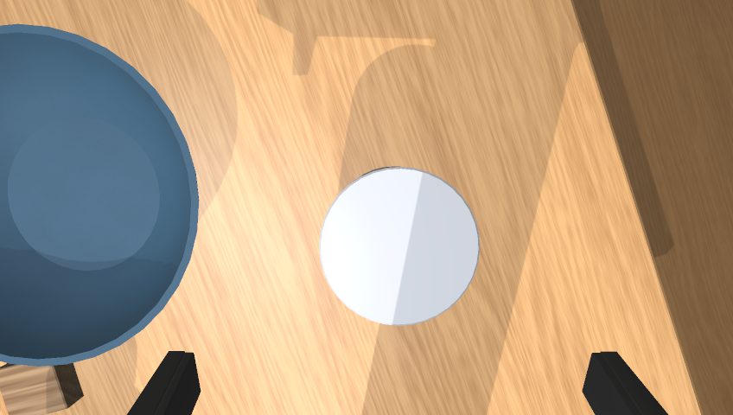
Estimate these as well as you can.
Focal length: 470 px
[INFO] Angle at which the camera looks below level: 85°
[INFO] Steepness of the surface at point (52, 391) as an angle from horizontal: 0°
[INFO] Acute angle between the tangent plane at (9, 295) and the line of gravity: 39°
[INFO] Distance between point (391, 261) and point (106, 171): 14.0 cm
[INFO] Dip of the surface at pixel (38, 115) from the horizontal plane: 34°
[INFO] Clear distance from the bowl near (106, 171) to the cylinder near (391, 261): 4.9 cm
